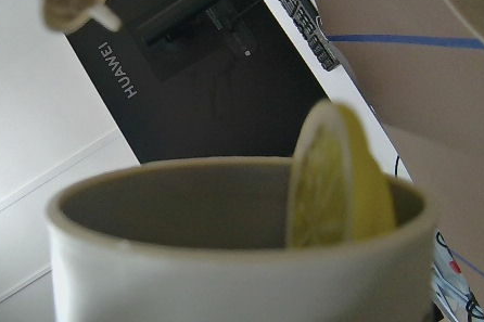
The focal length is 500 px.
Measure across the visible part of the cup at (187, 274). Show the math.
True span ≈ 7.0 cm
Opposite edges: (52, 274), (430, 274)
Span in the image = 430 - 52 = 378 px
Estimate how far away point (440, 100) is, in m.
0.53
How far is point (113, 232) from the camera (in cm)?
14.0
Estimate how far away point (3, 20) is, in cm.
251.8
